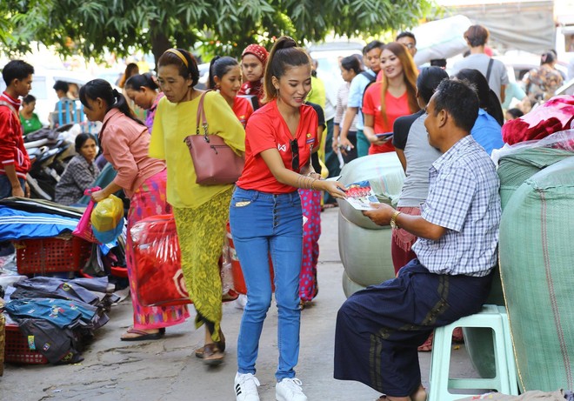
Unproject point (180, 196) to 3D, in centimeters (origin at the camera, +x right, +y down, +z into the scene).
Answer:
(-62, -3, 496)

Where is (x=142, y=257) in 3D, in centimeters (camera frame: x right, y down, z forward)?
(-88, 35, 517)

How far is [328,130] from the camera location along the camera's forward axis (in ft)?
38.2

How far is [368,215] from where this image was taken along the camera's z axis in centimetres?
381

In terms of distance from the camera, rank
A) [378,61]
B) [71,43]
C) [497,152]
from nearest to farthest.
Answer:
1. [497,152]
2. [378,61]
3. [71,43]

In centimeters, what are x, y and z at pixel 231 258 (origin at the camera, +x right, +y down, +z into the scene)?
(-34, 35, 517)

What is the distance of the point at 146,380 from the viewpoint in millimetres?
4895

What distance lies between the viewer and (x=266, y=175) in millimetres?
4234

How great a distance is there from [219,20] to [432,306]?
4990 millimetres

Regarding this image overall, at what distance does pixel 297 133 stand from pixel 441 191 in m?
0.96

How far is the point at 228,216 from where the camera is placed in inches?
200

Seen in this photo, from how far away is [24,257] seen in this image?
21.5ft

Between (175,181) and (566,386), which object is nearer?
(566,386)

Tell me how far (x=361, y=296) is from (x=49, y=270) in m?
3.55

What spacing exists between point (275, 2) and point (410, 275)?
5413 mm

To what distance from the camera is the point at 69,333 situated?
17.4 ft

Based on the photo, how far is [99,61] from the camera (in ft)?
30.9

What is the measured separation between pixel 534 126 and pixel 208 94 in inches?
75.9

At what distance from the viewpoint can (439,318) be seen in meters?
3.65

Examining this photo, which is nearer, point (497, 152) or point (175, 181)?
point (497, 152)

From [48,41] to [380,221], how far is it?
593 cm

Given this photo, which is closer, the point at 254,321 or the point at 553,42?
the point at 254,321

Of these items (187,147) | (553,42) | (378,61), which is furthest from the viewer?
(553,42)
